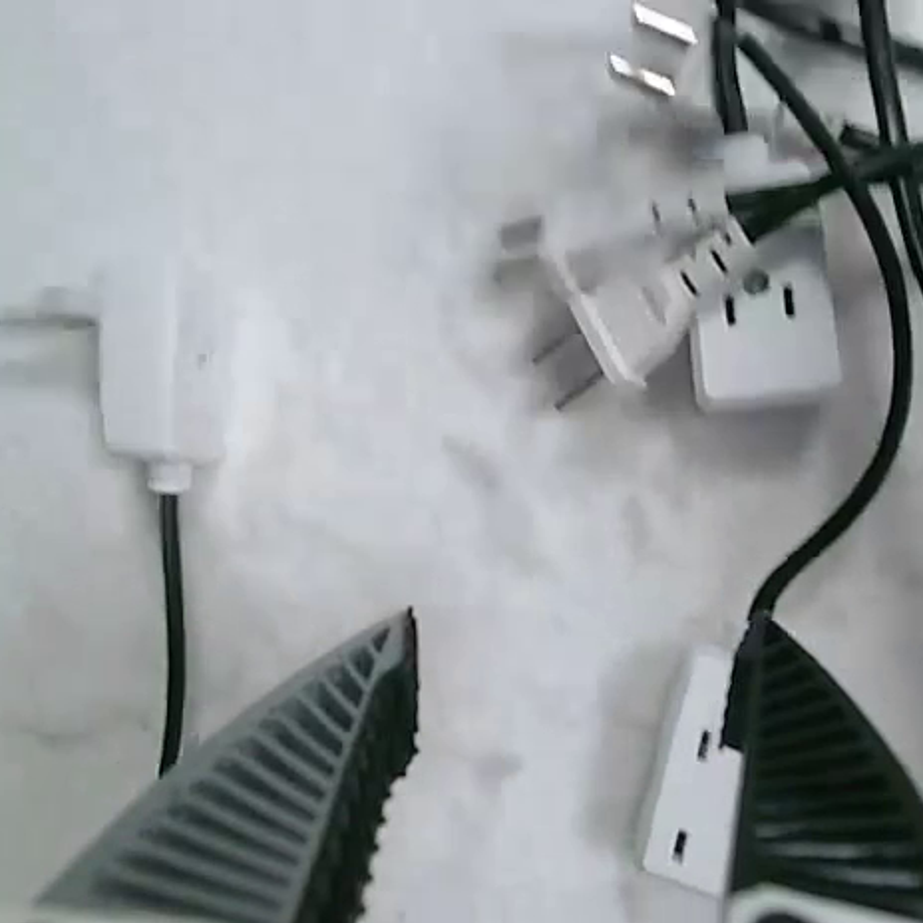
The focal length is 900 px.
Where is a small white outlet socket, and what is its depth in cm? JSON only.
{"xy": [691, 768], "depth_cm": 19.6}
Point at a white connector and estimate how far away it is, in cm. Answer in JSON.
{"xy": [150, 370], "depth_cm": 19.8}
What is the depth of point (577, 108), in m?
0.196
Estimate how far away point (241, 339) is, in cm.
21.5
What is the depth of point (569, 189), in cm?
19.7
